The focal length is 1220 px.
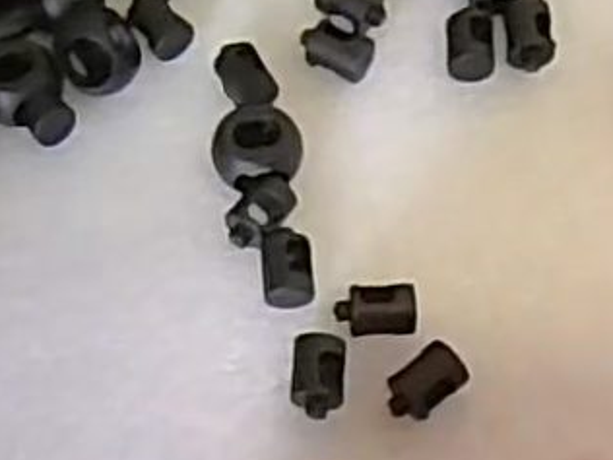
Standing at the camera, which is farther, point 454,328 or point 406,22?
point 406,22

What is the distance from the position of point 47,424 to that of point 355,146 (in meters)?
0.082

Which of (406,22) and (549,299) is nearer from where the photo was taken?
(549,299)

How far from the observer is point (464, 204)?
0.798 feet

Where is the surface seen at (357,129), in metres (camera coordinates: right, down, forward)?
(0.010, -0.020, 0.248)

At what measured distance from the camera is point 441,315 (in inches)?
9.11

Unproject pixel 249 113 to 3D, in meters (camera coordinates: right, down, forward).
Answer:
(-0.011, -0.023, 0.240)

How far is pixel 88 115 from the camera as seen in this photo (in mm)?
248

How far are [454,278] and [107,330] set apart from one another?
67 mm

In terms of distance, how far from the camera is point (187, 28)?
0.255m

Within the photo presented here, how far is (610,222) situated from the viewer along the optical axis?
0.799 feet

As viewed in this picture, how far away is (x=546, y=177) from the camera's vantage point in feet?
0.813

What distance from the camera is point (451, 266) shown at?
0.237 metres

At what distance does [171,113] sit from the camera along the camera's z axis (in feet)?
0.811

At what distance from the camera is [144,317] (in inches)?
9.06

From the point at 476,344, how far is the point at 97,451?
73 millimetres

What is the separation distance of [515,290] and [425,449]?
0.122 feet

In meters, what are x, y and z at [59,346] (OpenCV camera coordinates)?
(-0.047, 0.022, 0.227)

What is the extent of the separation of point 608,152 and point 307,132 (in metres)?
0.060

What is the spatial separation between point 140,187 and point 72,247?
18 millimetres
